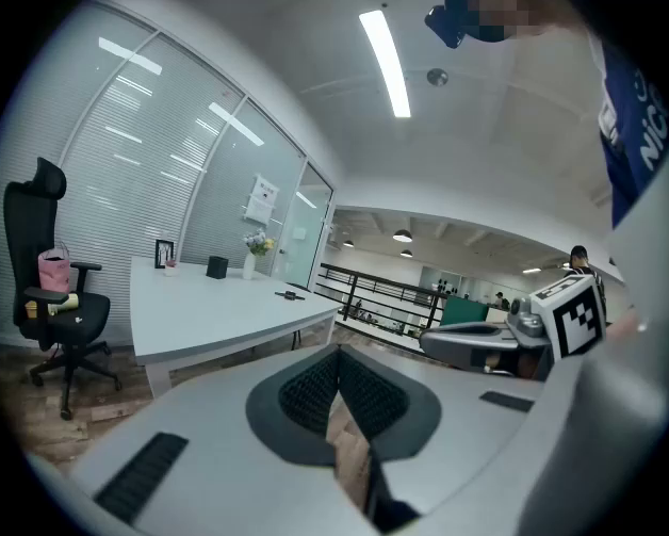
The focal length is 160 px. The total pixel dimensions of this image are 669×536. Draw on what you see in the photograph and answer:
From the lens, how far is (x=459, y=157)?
79.12 inches

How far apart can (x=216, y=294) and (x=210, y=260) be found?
13.29 inches

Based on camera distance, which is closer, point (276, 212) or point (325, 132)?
point (276, 212)

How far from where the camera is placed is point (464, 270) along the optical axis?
14.320ft

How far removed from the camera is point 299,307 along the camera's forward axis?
75.1cm

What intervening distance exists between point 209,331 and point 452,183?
10.521ft

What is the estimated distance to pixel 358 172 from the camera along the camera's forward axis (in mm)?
2810

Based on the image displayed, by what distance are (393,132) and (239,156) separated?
259.7 cm

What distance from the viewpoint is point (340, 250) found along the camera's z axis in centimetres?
548.6

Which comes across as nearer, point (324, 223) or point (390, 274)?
point (324, 223)

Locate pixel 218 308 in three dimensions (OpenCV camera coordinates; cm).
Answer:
(-39.6, 13.9, 47.6)

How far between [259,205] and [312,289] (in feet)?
5.743

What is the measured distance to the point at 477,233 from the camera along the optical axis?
12.895 ft

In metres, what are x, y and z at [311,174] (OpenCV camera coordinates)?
(-0.346, -1.413, 2.212)

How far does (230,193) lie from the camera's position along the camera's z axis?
1.260 meters

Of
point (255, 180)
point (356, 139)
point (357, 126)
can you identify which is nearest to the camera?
point (255, 180)

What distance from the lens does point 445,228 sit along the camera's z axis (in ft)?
14.121

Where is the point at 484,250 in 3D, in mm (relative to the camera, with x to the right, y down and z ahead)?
(4904, -563, 4132)

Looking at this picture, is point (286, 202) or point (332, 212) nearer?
point (286, 202)

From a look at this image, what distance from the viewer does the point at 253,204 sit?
1.500 metres

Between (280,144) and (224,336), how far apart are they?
2.031 m

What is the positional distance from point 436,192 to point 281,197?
7.639ft

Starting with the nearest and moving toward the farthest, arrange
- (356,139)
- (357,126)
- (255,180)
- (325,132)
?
(255,180) < (325,132) < (357,126) < (356,139)
